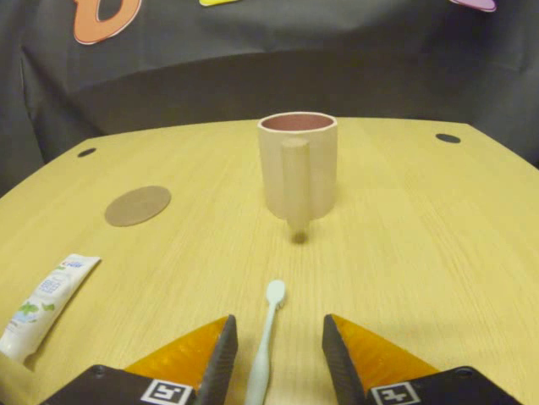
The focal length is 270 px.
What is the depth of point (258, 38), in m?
0.50
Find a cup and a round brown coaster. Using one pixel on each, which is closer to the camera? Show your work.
Cup: at (299, 133), depth ≈ 20.8 cm
Round brown coaster: at (145, 201), depth ≈ 31.5 cm
Depths: 20.8 < 31.5
Closer: cup
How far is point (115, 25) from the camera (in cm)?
46.2
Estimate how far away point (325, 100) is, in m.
0.59
